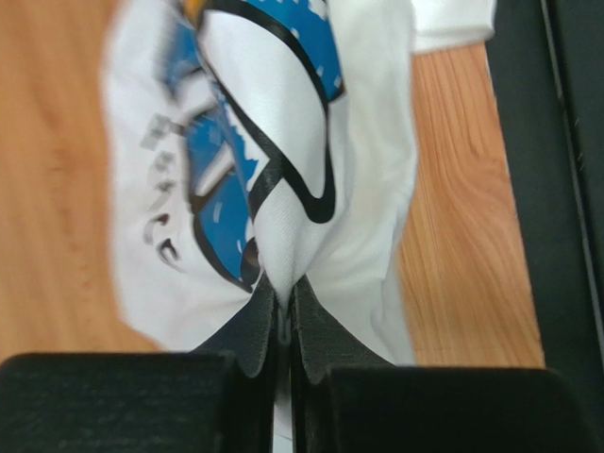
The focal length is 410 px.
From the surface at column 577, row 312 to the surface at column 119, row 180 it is 0.361 m.
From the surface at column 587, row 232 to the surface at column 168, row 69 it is 0.312 m.
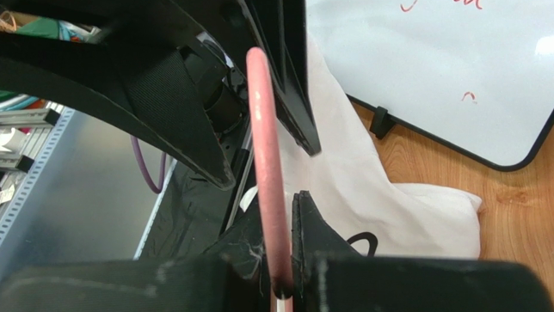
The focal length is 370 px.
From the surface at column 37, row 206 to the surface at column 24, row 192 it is 0.064 m.
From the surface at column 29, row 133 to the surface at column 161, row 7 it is 0.841 m.
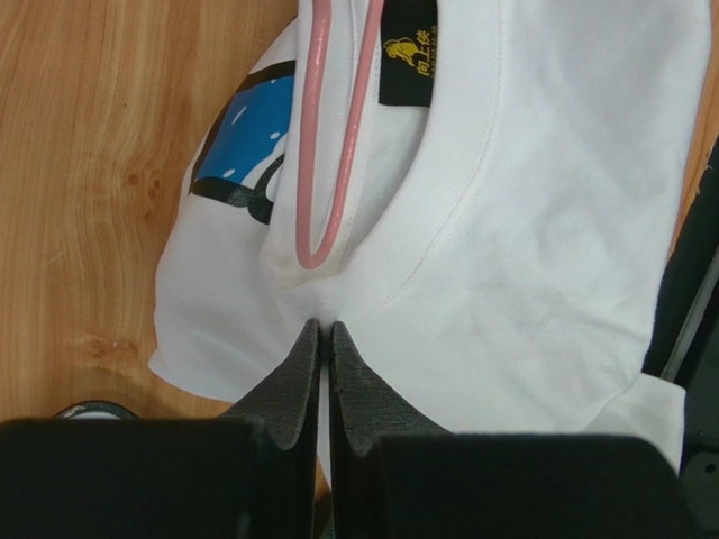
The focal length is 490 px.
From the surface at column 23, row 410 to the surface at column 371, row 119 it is 0.243 m.
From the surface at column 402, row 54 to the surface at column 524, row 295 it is 0.103 m.
